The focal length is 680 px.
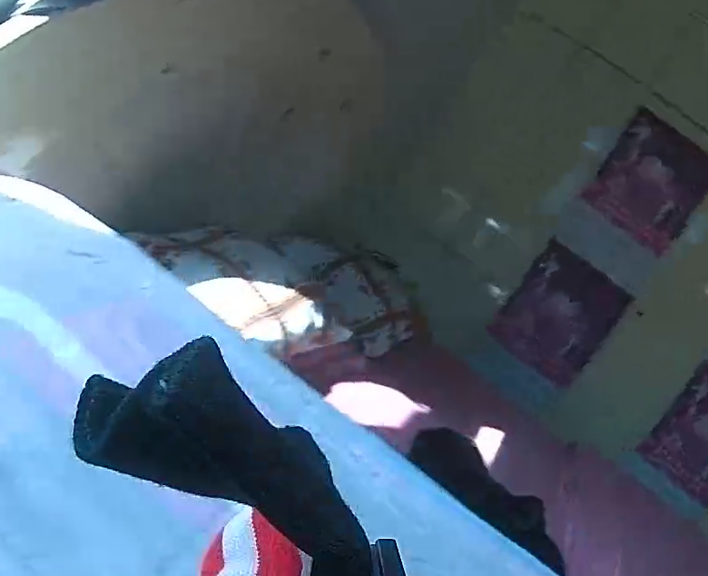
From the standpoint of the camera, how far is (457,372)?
6.448 feet

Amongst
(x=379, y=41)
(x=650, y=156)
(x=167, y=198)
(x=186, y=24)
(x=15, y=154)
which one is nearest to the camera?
(x=15, y=154)

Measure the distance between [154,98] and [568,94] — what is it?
1794 millimetres

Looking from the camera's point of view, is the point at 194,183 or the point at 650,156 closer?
the point at 194,183

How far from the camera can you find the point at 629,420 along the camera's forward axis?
2.38m

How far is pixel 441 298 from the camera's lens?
257.6cm

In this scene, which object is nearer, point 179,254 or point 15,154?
point 15,154

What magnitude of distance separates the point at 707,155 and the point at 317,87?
157.2cm

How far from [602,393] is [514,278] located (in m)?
0.55

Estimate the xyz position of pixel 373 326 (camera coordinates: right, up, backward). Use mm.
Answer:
(47, -93, -1645)

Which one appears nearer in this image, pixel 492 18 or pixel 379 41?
pixel 379 41

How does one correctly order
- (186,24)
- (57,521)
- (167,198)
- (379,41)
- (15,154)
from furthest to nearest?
1. (379,41)
2. (167,198)
3. (186,24)
4. (15,154)
5. (57,521)

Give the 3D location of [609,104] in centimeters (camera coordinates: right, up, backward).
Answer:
(93.7, 70.8, -234.6)

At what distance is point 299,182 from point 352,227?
0.57 meters

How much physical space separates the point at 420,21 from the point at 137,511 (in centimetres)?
187.7

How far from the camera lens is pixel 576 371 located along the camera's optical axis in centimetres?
243.8

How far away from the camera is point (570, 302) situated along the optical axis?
2.44 m

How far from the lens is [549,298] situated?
8.064 feet

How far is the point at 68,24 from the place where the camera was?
792mm

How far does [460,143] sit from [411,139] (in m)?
0.20

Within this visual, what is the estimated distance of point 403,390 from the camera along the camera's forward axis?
1546 mm

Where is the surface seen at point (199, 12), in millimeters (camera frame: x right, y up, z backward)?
(-241, 444, -1000)

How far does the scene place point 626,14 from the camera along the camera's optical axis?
2297 mm
